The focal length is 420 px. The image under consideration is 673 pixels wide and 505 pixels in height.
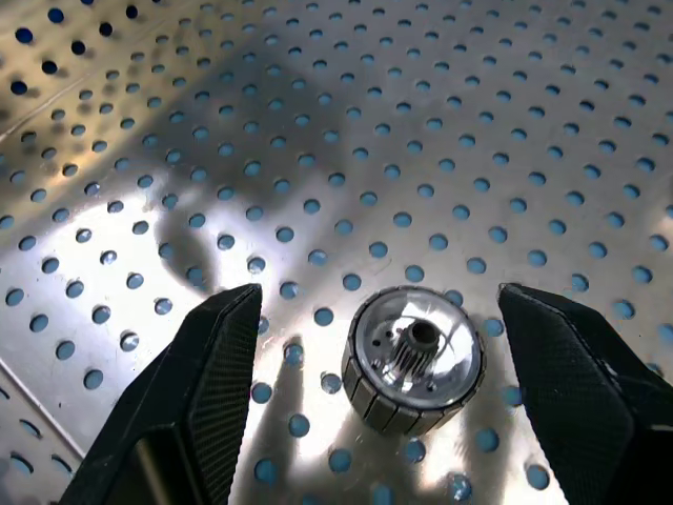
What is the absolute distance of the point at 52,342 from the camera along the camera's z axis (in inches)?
5.27

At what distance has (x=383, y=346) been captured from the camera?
4.16 inches

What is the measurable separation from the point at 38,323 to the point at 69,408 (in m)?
0.034

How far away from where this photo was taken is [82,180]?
0.164 meters

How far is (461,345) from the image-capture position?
10.5 cm

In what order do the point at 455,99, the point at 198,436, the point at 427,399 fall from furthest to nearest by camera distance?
the point at 455,99 → the point at 427,399 → the point at 198,436

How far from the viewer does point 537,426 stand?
0.085 metres

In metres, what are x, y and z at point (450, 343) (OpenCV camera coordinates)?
(0.031, 0.023, 0.105)

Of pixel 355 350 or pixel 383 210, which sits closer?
pixel 355 350

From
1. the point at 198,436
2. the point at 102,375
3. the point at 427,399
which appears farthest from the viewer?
the point at 102,375

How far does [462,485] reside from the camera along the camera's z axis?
11.3cm

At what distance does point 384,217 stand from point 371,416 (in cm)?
7.0

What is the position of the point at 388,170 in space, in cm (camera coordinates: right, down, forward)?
(2.3, -3.2, 16.2)

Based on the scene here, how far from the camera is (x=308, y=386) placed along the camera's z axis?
0.126 metres

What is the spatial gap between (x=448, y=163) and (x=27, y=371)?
6.37 inches

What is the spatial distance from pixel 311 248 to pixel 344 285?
0.058 feet

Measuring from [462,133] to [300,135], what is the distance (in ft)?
0.215

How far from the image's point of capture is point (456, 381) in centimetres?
10.0

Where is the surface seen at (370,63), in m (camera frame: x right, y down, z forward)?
(0.019, -0.085, 0.186)

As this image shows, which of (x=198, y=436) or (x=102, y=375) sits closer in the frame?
(x=198, y=436)

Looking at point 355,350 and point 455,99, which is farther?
point 455,99

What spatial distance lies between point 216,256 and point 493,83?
137 millimetres

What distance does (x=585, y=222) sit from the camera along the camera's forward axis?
147 mm
